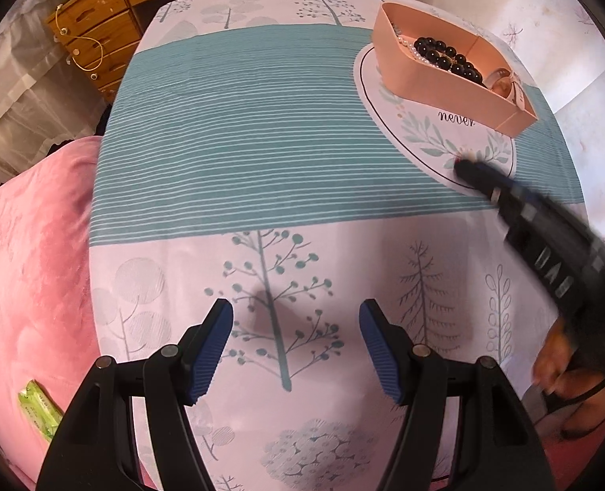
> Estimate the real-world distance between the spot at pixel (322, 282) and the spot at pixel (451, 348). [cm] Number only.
11.7
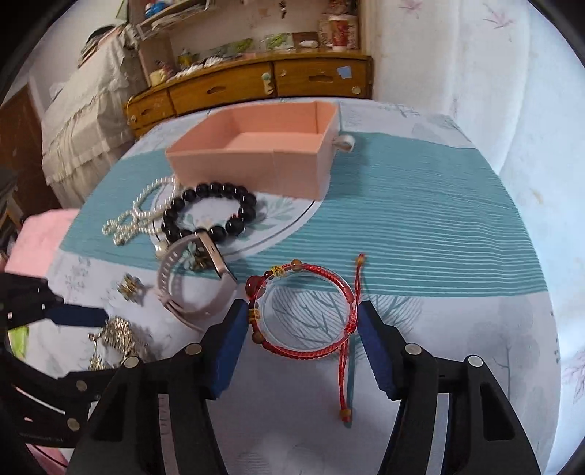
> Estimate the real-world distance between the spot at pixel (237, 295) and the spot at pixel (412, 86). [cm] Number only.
54.9
